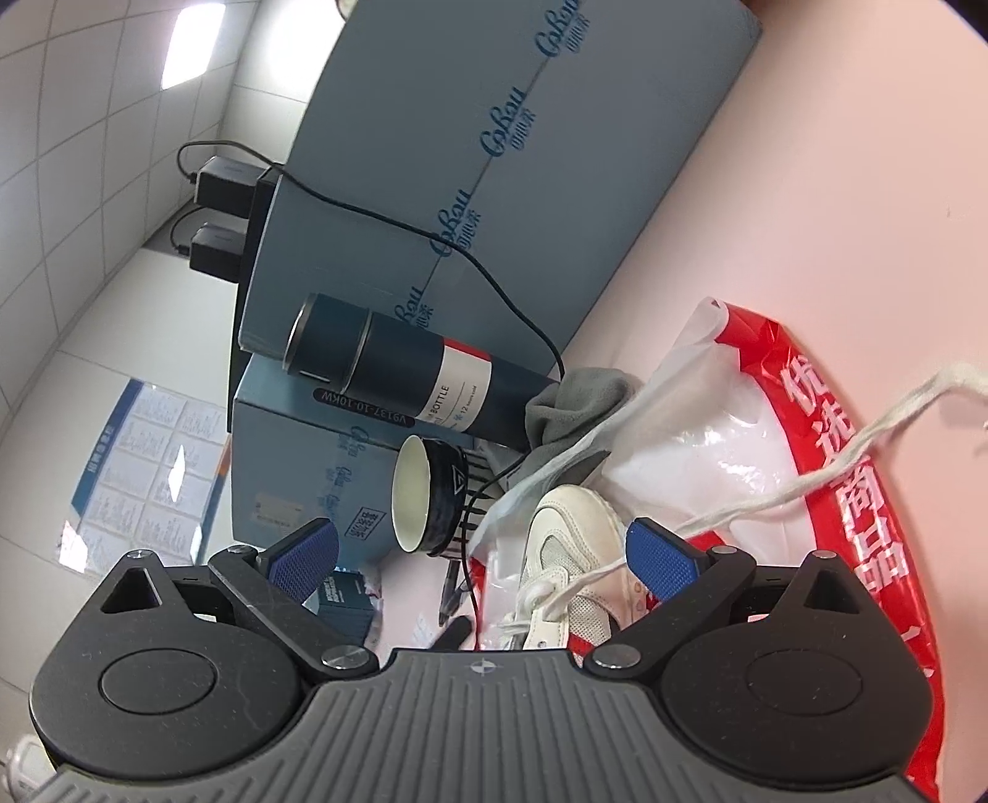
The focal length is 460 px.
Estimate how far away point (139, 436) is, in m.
2.008
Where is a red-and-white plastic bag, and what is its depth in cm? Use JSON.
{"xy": [735, 414], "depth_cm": 21.3}
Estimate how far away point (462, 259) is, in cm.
34.8
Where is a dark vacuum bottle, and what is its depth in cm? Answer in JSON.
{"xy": [389, 364], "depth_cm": 31.3}
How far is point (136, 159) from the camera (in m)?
2.060
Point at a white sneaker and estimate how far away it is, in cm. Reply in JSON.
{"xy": [574, 533], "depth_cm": 25.0}
